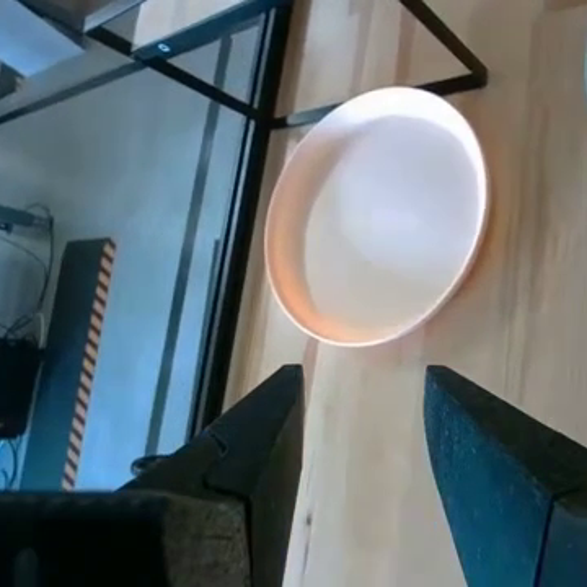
[request] How far is the peach plate located at (379, 212) beyond where the jaws currently end, along the gripper axis? Tell me briefly.
[reply] 29.1 centimetres along the approach axis.
[request] If I wanted my jaws lined up with the peach plate located at (379, 212), how far would I slide sideways? Tell me briefly.
[reply] From here, 3.0 centimetres to the right.
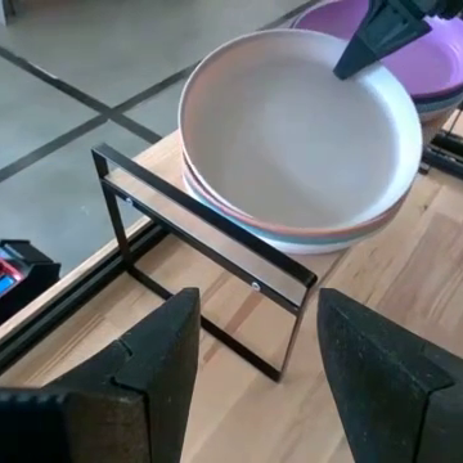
[request] How far is the round off-white matte plate located at (301, 129) beyond where the jaws currently end, along the gripper axis? Tell me briefly.
[reply] 25.6 centimetres along the approach axis.
[request] If I wanted my jaws lined up with the round off-white matte plate located at (301, 129), how far would I slide sideways? Tell me briefly.
[reply] From here, 5.1 centimetres to the right.
